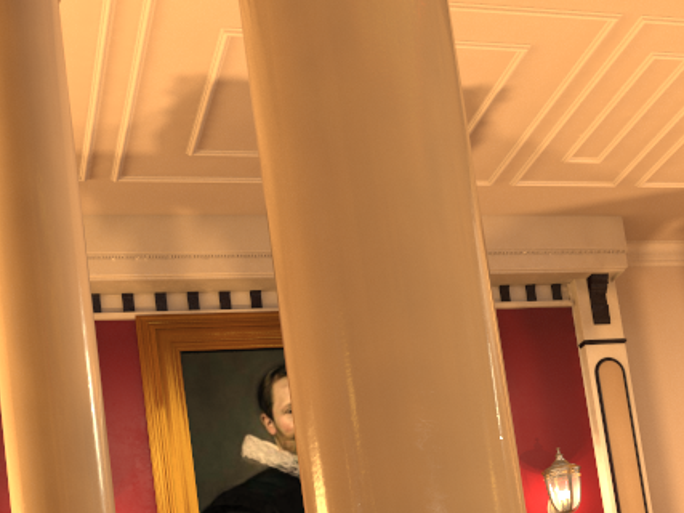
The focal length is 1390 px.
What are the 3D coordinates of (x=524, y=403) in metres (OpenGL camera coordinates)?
(1.43, -1.13, -11.11)

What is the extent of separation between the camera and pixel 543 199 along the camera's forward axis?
1102 centimetres

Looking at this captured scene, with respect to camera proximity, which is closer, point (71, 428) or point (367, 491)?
point (367, 491)

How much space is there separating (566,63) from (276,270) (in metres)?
6.94

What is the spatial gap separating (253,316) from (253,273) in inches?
15.4

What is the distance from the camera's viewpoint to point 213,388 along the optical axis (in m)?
10.6

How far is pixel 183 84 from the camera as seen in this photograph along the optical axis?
8855 mm

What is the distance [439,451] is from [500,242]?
9104 millimetres

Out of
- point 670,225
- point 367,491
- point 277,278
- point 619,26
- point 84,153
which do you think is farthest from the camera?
point 670,225

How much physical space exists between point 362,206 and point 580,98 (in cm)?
741

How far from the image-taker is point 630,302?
39.2ft

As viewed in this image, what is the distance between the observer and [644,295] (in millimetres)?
12012

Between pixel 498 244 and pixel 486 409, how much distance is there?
29.6 feet

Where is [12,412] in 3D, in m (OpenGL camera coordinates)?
(-1.16, -0.57, -5.29)

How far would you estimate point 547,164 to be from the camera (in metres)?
10.4

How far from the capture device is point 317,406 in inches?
86.6

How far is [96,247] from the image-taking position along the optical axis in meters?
10.4

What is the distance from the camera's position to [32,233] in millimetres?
5488

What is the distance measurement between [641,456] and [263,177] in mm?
9159

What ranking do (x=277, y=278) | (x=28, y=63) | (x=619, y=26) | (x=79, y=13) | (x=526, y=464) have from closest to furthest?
(x=277, y=278), (x=28, y=63), (x=79, y=13), (x=619, y=26), (x=526, y=464)

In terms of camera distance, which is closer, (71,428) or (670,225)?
(71,428)

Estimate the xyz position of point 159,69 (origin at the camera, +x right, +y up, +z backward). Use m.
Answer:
(-1.02, 1.01, -8.68)

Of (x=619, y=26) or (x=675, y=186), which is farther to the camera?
(x=675, y=186)
